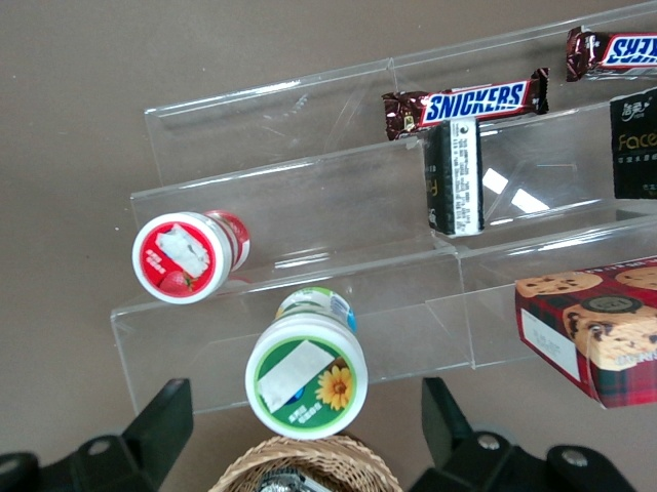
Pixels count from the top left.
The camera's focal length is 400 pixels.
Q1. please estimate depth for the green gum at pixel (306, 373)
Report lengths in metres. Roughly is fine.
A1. Approx. 0.17 m.

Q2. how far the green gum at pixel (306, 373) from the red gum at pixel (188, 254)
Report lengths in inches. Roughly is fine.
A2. Approx. 4 in.

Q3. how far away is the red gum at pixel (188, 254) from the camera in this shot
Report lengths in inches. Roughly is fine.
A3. Approx. 9 in.

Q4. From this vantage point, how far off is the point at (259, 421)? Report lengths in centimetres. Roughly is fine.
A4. Approx. 43 cm.

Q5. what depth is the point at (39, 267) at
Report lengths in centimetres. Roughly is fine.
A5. Approx. 41 cm.

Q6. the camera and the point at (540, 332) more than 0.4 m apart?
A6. Nope.

